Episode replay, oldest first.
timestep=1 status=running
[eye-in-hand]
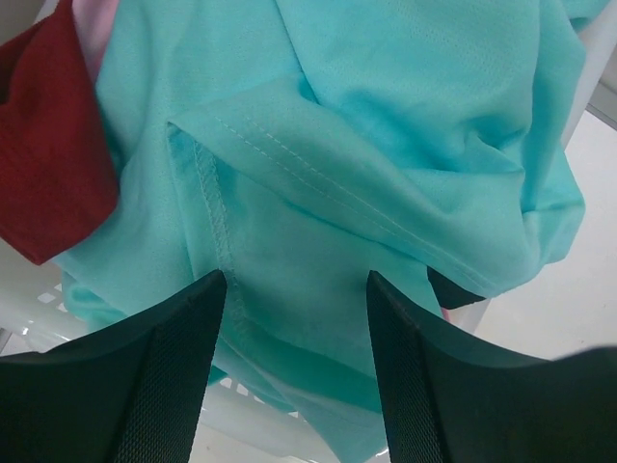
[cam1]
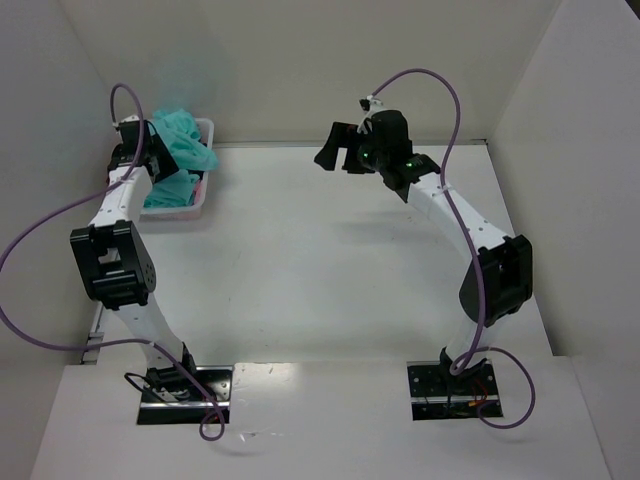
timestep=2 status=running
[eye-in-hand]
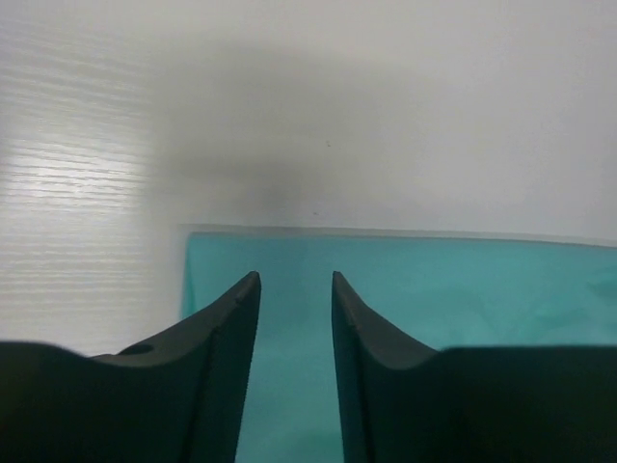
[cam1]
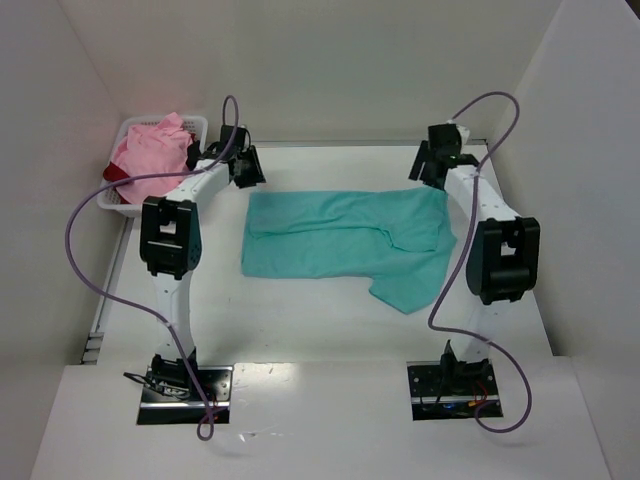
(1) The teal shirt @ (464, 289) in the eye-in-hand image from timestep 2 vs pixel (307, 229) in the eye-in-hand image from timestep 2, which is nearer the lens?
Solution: pixel (307, 229) in the eye-in-hand image from timestep 2
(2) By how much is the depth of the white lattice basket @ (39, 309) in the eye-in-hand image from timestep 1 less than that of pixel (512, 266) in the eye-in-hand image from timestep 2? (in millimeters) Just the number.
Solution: 77
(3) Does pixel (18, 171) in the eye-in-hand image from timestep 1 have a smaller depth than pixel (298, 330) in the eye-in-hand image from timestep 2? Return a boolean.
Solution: true
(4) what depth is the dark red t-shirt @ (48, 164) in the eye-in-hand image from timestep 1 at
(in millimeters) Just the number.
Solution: 149
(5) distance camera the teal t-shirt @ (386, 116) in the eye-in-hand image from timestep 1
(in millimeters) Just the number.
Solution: 134
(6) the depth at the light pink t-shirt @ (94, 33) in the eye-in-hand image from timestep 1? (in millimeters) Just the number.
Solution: 164
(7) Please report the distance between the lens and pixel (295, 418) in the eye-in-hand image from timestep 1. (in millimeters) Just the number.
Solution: 200
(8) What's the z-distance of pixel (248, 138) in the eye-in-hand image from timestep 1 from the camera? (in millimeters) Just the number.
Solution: 128
